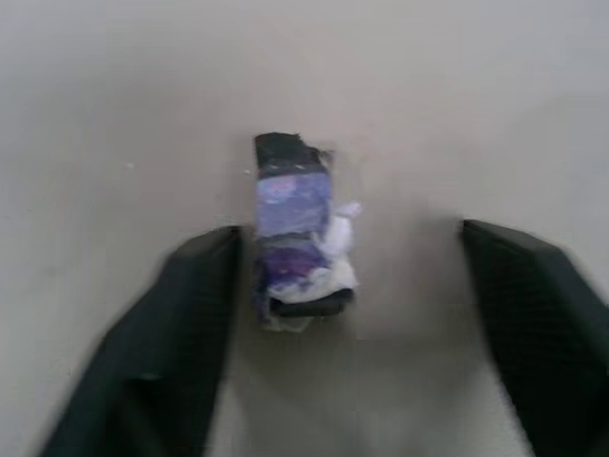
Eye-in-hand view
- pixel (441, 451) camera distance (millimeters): 85
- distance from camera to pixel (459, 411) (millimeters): 89
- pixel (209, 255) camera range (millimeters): 86
